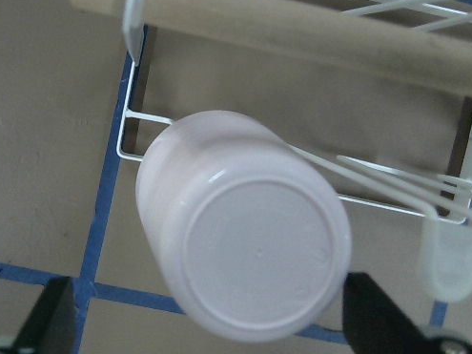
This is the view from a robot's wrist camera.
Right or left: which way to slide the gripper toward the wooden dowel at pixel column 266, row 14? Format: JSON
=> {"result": "right"}
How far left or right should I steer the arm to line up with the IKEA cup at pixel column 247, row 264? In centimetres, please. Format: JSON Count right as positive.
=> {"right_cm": 1.0}
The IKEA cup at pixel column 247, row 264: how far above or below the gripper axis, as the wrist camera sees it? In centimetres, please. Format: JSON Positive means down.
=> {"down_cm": -2.1}
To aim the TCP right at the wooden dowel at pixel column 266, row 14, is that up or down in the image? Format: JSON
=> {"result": "up"}
